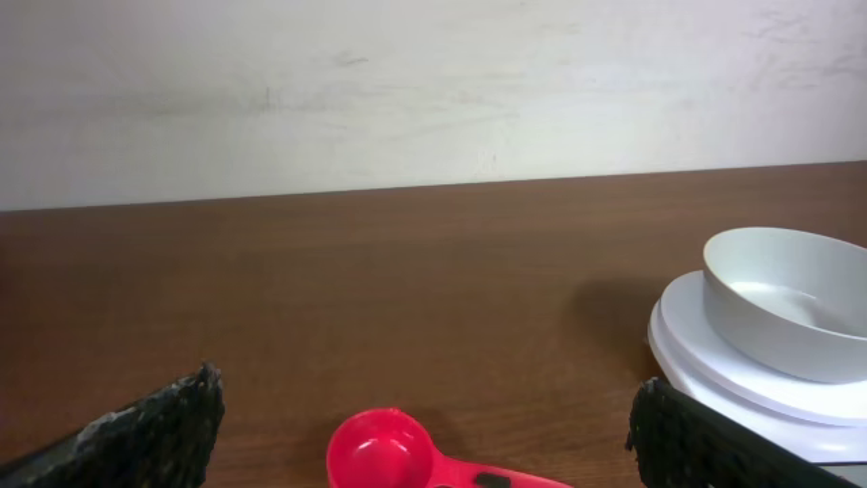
**Question:** how far is the scoop @ column 384, row 453 away from the gripper tips
Roughly is fine.
**Answer:** Something like 185 mm.

**Question:** What distance separates the bowl @ column 783, row 275 from the camera? Roughly is fine.
**Answer:** Its depth is about 322 mm.

**Question:** gripper has to go right for the bowl @ column 783, row 275?
**Answer:** yes

